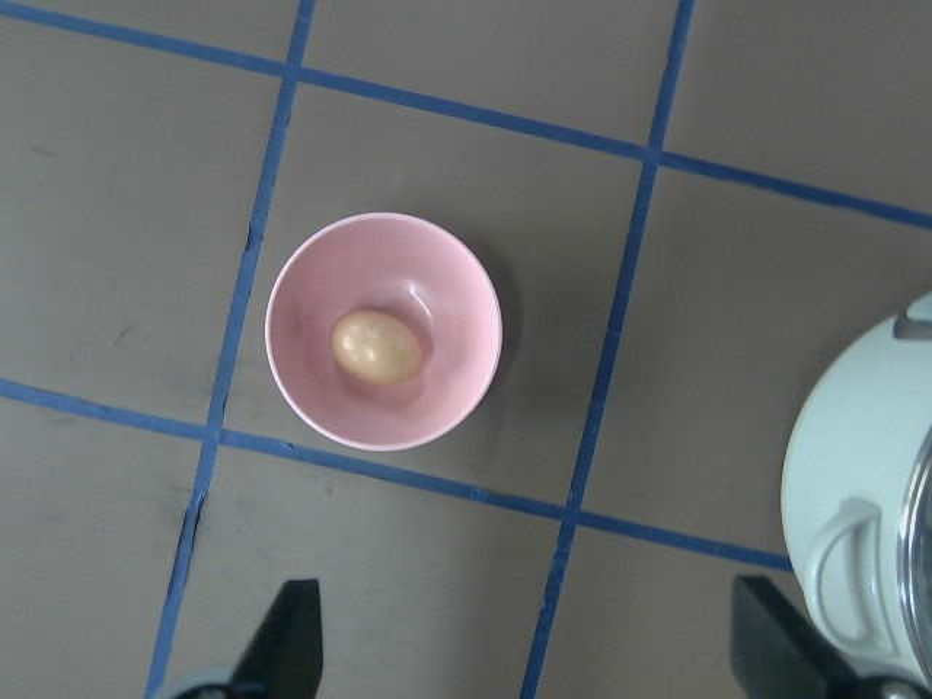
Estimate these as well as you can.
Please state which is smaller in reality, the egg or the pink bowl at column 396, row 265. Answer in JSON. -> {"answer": "egg"}
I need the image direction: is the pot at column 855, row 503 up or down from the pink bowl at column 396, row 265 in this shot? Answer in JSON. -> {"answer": "down"}
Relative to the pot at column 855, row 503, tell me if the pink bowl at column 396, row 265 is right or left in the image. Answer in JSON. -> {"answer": "left"}
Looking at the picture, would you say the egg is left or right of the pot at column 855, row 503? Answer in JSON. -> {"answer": "left"}
